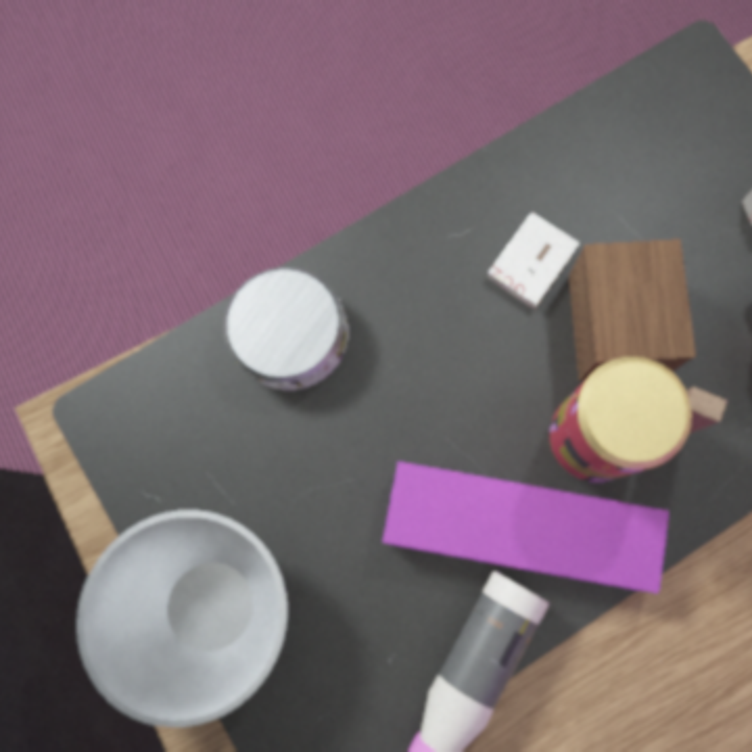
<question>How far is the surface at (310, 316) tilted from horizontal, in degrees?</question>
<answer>0 degrees</answer>
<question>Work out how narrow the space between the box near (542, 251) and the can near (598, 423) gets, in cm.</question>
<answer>7.3 centimeters</answer>
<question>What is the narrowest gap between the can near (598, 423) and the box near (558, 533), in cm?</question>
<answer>1.3 centimeters</answer>
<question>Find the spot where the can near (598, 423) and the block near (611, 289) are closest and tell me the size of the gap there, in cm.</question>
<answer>0.9 centimeters</answer>
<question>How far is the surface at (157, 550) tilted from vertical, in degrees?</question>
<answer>29 degrees</answer>
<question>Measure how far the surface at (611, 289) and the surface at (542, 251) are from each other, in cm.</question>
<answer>7.9 centimeters</answer>
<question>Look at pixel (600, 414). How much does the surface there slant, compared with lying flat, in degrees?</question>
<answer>0 degrees</answer>
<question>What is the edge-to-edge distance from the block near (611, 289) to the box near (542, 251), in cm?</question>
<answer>0.7 centimeters</answer>
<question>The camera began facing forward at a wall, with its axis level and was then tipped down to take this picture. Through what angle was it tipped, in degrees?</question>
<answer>78 degrees</answer>
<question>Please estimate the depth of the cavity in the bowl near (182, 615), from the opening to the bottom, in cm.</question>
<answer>6.0 centimeters</answer>
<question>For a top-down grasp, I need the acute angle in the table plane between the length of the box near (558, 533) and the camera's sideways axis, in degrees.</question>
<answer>11 degrees</answer>
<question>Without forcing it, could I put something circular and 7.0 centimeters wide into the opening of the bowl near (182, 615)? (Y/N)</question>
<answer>Y</answer>
